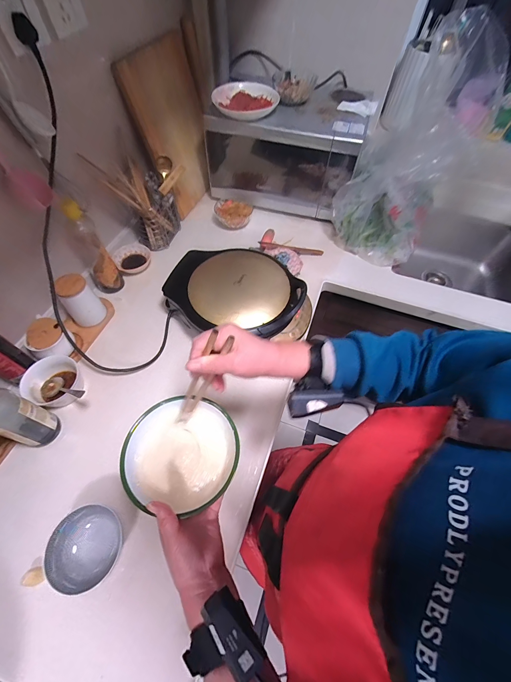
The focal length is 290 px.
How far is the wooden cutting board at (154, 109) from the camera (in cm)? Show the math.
Edge pixels: (139, 46), (202, 197)
True size: about 48.3 cm
Size in the image = sqrt((202 - 139)^2 + (197 - 46)^2) = 164 px
Depth = focal length * true size / size in the image = 290 * 48.3 / 164 = 85.4 cm
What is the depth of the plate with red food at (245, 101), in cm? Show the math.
Edge pixels: (211, 98), (280, 98)
True size: about 18.6 cm
Size in the image = 280 - 211 = 69 px
Depth = focal length * true size / size in the image = 290 * 18.6 / 69 = 78.2 cm
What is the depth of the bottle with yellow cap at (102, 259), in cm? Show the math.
Edge pixels: (63, 199), (115, 292)
True size: about 25.7 cm
Size in the image = sqrt((115 - 63)^2 + (292 - 199)^2) = 107 px
Depth = focal length * true size / size in the image = 290 * 25.7 / 107 = 69.7 cm
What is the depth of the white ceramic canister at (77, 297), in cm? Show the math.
Edge pixels: (61, 276), (98, 325)
True size: about 14.5 cm
Size in the image = sqrt((98 - 61)^2 + (325 - 276)^2) = 61 px
Depth = focal length * true size / size in the image = 290 * 14.5 / 61 = 68.9 cm
